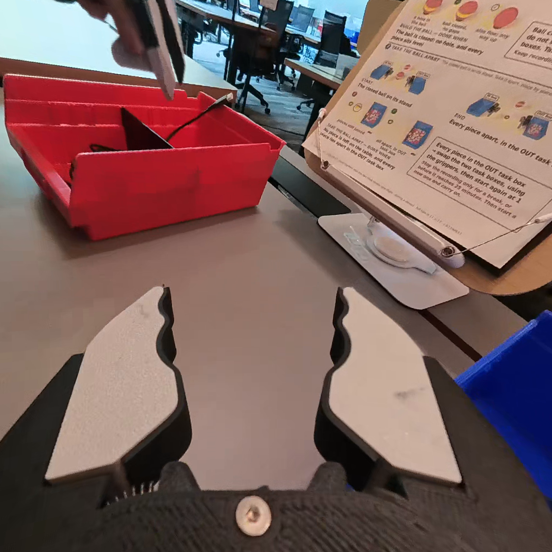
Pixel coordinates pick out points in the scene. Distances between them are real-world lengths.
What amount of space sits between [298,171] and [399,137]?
12.72 inches

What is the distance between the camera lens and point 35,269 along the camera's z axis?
11.00 inches

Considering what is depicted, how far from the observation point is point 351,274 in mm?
436

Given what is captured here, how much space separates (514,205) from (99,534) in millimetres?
390

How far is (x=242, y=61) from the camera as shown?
336.5 cm

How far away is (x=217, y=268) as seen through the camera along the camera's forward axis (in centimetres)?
36.2

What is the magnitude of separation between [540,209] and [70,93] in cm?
55.5

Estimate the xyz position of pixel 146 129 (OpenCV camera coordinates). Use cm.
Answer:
(-18.1, -19.8, 42.5)

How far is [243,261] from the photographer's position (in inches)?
15.31

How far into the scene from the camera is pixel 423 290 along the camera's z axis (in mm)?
453

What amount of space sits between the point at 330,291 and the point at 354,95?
25.6 centimetres

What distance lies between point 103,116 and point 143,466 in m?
0.518

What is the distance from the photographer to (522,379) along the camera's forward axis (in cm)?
30.3

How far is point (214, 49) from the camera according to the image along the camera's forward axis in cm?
523.4

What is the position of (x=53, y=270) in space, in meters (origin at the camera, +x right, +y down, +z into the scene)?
(-0.224, -0.004, 0.285)

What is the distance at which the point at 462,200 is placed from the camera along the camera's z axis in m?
0.339

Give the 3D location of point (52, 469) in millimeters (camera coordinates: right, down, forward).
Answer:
(-45, 39, 53)
